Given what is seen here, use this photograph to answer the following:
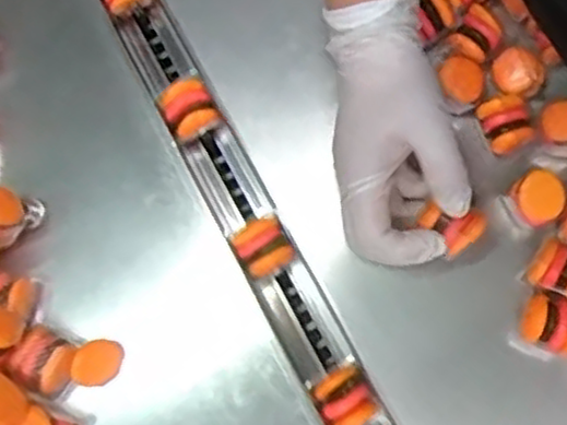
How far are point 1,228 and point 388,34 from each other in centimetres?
25.2

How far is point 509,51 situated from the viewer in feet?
1.512

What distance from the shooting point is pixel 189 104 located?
0.503m

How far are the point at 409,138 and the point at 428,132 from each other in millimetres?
11

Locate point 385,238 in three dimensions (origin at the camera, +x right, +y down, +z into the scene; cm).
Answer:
(5.5, 1.4, 41.6)

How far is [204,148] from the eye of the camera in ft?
1.721

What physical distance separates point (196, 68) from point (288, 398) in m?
0.212

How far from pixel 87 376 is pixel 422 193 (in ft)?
0.707

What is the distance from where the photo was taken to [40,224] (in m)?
0.512

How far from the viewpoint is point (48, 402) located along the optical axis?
470 mm

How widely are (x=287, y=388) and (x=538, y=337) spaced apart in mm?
148

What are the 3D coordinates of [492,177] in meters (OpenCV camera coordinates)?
(0.132, -0.022, 0.480)

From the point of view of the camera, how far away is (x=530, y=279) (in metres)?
0.439

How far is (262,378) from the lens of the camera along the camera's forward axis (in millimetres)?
473

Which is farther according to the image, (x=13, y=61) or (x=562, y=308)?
(x=13, y=61)

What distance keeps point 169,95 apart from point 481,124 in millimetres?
197

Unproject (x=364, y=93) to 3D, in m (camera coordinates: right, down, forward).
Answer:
(0.045, -0.065, 0.421)

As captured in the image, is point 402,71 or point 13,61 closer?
point 402,71

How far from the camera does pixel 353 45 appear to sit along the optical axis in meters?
0.422

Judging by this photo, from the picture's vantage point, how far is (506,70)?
464mm
